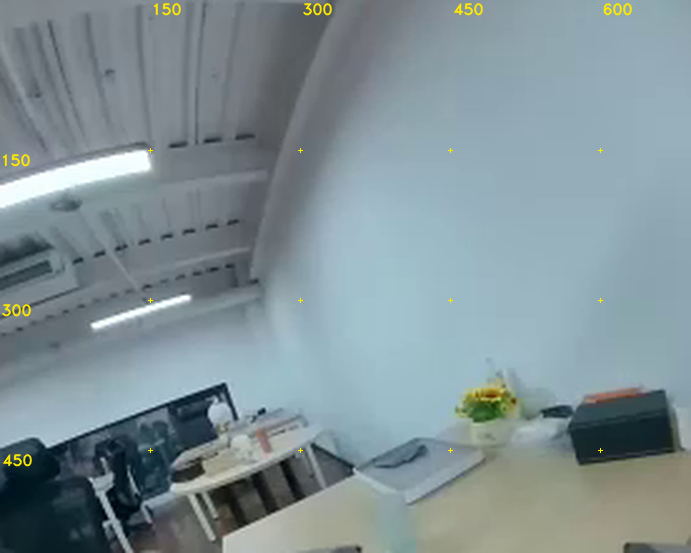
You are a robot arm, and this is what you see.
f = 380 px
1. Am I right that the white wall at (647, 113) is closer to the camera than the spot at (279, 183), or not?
Yes.
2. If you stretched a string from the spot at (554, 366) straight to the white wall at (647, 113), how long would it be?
~0.7 m
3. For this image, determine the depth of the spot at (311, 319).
About 3.1 m.
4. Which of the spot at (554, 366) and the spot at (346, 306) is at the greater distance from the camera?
The spot at (346, 306) is further.
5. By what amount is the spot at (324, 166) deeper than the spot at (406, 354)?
My estimate is 0.6 m.
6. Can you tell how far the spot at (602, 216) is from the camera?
I'd say 0.7 m.
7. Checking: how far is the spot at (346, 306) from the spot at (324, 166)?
It comes to 0.8 m.
